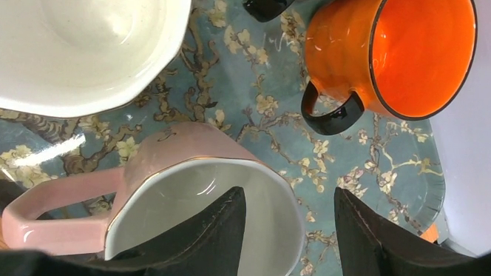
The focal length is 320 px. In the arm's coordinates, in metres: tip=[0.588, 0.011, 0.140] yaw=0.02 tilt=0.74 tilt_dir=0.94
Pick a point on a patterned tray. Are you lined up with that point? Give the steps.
Patterned tray: pixel (231, 83)
Spot straight below the gripper: (218, 144)
Error right in the image ≈ 0.014 m
Error up in the image ≈ 0.044 m
Image right, in the arm's axes = (cos(yaw), sin(yaw)) = (cos(0.02), sin(0.02)) = (1.000, 0.020)
Image up, in the arm's axes = (-sin(yaw), cos(yaw)) = (-0.020, 1.000)
Move = error right × image right + error up × image up = 0.014 × (1.000, 0.020) + 0.044 × (-0.020, 1.000) = (0.013, 0.044) m
Goal = tip + move = (0.588, 0.011) + (0.013, 0.044) = (0.601, 0.055) m
Distance to move = √(0.013² + 0.044²) = 0.046 m
Lined up (within 0.02 m)? 0.046 ≥ 0.02, so no
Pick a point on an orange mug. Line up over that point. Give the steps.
Orange mug: pixel (390, 44)
Spot straight below the gripper: (218, 144)
Error right in the image ≈ 0.139 m
Error up in the image ≈ 0.070 m
Image right, in the arm's axes = (cos(yaw), sin(yaw)) = (cos(0.02), sin(0.02)) = (1.000, 0.020)
Image up, in the arm's axes = (-sin(yaw), cos(yaw)) = (-0.020, 1.000)
Move = error right × image right + error up × image up = 0.139 × (1.000, 0.020) + 0.070 × (-0.020, 1.000) = (0.138, 0.073) m
Goal = tip + move = (0.588, 0.011) + (0.138, 0.073) = (0.726, 0.084) m
Distance to move = √(0.138² + 0.073²) = 0.156 m
Lined up already (within 0.02 m)? 0.156 ≥ 0.02, so no
